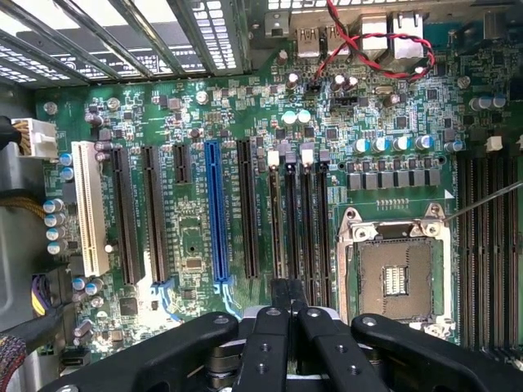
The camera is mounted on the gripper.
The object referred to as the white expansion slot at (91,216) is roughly 8.5 cm long.
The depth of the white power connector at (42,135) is 19.6 cm.
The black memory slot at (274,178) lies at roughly 20.9 cm from the camera.
